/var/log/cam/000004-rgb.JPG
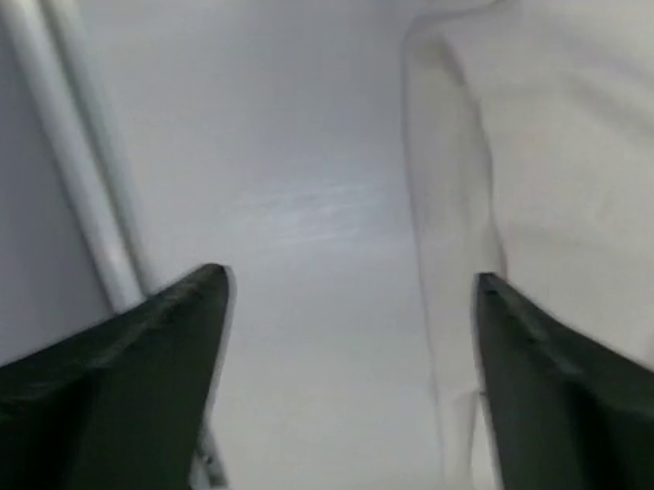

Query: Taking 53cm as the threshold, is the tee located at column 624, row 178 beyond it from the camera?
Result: Nope.
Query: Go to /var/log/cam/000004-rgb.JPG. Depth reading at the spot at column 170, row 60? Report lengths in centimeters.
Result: 23.1cm from the camera.
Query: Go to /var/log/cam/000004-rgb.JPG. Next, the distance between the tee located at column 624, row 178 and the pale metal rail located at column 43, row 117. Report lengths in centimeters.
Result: About 24.1cm.
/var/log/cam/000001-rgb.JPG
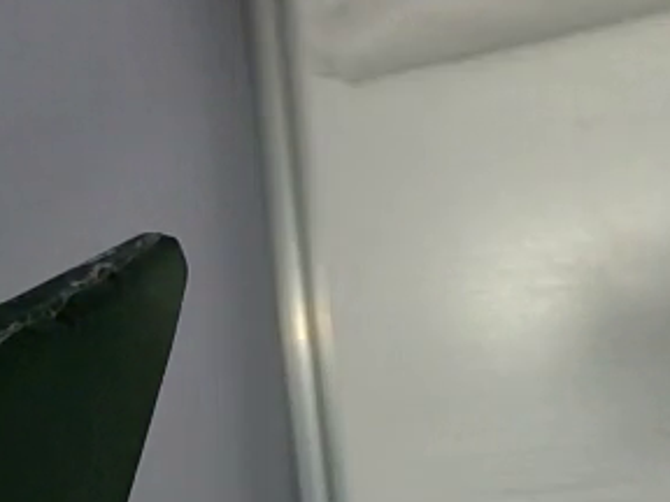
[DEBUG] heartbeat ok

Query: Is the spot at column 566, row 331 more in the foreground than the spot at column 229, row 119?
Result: Yep.
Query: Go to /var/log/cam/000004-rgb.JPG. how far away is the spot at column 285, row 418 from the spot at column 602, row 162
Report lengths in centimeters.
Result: I get 19.7cm.
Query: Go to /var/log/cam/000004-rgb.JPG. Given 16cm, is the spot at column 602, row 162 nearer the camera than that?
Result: Nope.
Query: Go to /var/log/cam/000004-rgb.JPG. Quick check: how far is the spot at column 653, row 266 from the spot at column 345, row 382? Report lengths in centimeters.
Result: It's about 15.7cm.
